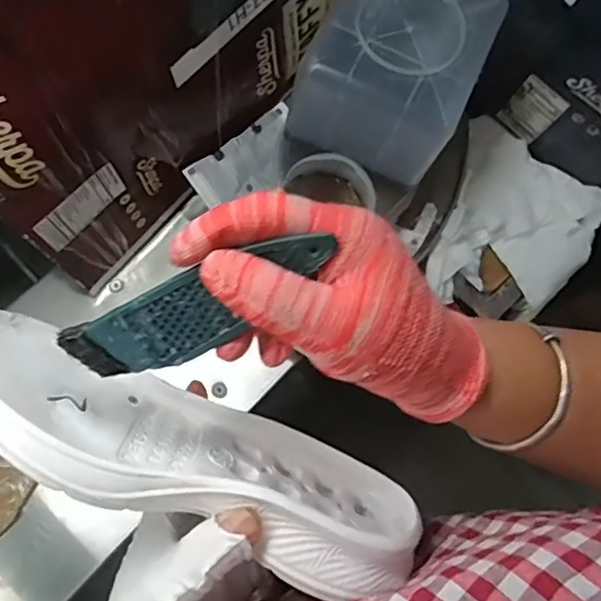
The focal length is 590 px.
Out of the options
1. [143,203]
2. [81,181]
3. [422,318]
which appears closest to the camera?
[422,318]

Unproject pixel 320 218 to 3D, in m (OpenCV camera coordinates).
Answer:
(0.008, -0.032, 0.231)

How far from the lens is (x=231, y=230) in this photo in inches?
9.12

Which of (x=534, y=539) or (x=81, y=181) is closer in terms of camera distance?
(x=534, y=539)

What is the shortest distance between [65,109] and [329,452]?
11.30 inches

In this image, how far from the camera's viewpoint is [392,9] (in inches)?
18.28

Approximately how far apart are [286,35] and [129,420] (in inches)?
16.19

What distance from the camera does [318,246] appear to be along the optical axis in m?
0.23

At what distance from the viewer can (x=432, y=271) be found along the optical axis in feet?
1.92

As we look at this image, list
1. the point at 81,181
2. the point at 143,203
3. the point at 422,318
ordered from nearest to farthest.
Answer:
the point at 422,318
the point at 81,181
the point at 143,203

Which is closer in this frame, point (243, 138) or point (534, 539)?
point (534, 539)

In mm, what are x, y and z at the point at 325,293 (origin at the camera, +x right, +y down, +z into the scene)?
(9, -3, 230)

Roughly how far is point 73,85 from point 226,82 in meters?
0.17

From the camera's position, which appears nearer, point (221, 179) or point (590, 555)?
point (590, 555)

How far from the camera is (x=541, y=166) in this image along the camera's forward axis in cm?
61.6

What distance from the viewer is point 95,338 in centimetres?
26.5

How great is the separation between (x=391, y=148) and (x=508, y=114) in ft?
0.61

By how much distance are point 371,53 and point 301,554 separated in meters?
0.36

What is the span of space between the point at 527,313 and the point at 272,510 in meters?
0.42

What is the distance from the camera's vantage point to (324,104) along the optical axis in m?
0.47

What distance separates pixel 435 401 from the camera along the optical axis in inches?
10.15

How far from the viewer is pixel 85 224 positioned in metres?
0.49

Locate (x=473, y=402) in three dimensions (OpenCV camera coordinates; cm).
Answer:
(7.3, 4.3, 25.9)
